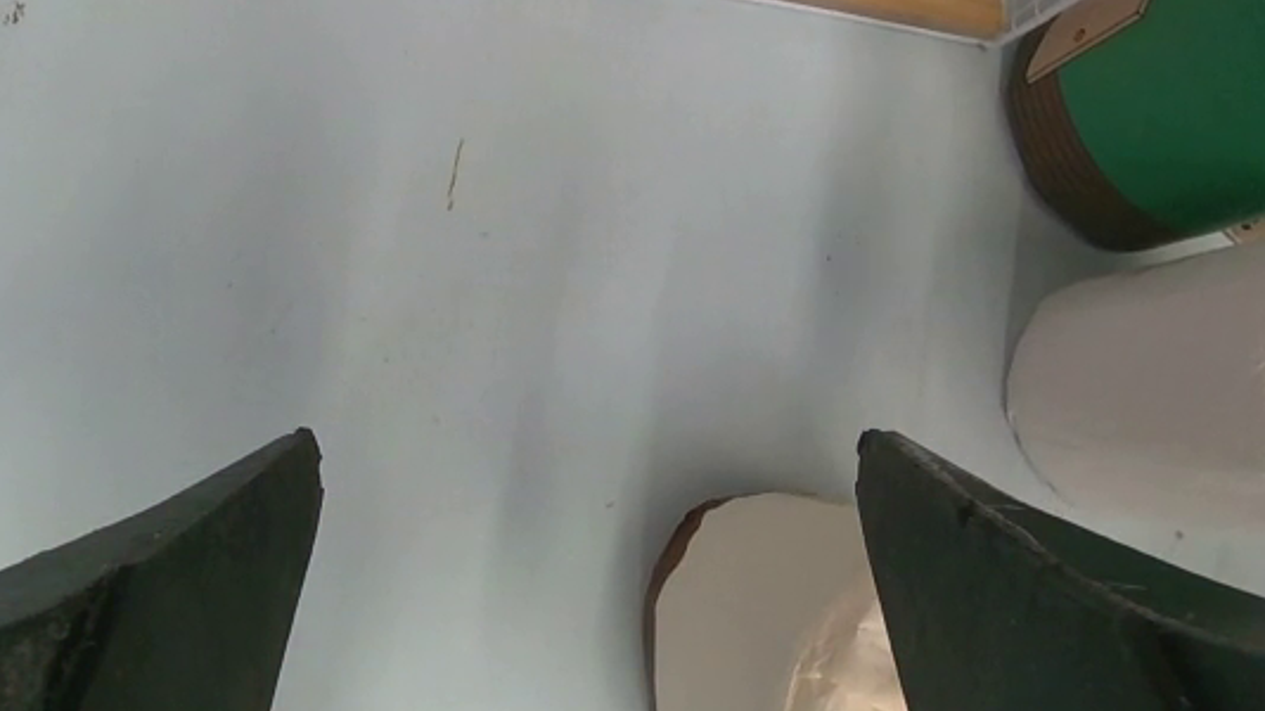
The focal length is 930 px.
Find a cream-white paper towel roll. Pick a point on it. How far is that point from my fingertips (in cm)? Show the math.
Where the fingertips would meet: at (584, 444), depth ≈ 14.9 cm
Cream-white paper towel roll: at (1173, 387), depth ≈ 30.3 cm
Forward = object depth - fingertip depth = 30.3 - 14.9 = 15.4 cm
Right of the fingertips ≈ 19.3 cm
Down from the fingertips ≈ 0.0 cm
Straight-line distance = √(forward² + right² + down²) = √(15.4² + 19.3² + 0.0²) = 24.7 cm
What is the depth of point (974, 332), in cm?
36.9
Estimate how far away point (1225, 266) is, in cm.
30.1
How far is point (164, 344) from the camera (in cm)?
27.6
